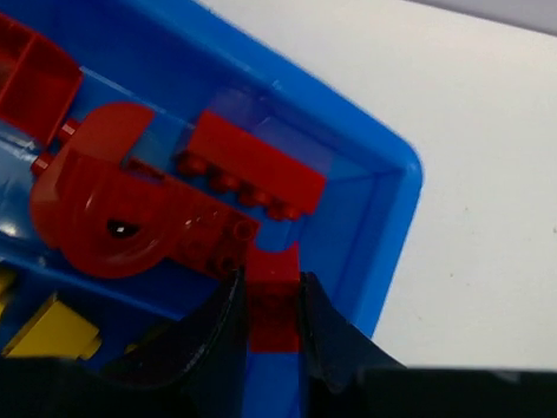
Compare the depth of the point at (214, 263) and the point at (550, 358). Which is farther?
Answer: The point at (550, 358)
Give me the direct distance from the point at (550, 358) to the point at (164, 39).
Answer: ~13.4 inches
Compute the depth of the point at (373, 312) in camera coordinates.
Answer: ~6.5 inches
What's the distance from my viewpoint to the point at (213, 171)?
Answer: ~8.0 inches
